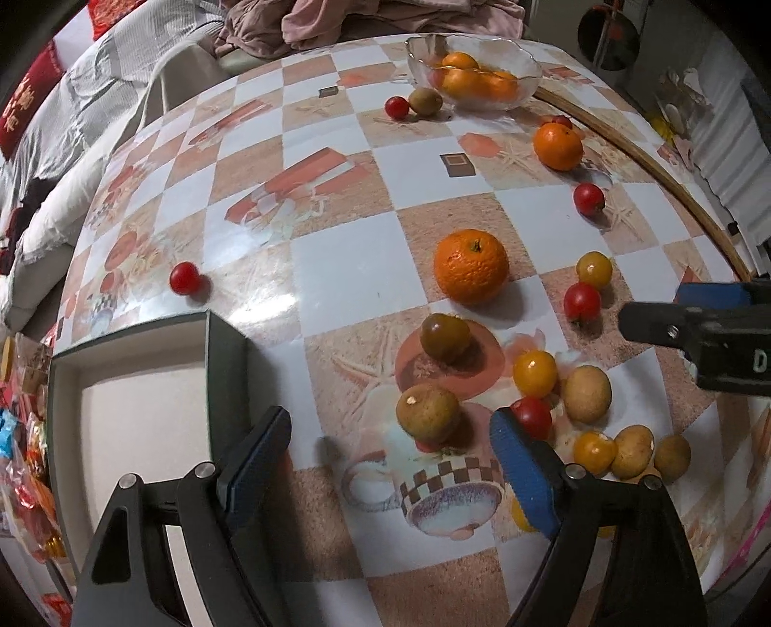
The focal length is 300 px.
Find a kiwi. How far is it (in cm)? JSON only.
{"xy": [427, 408], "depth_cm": 11.0}
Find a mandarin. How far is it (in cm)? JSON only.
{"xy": [470, 260], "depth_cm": 12.2}
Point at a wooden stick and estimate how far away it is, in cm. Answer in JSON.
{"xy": [590, 120], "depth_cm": 18.4}
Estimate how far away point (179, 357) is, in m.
0.146
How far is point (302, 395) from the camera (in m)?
0.138
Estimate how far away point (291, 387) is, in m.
0.140
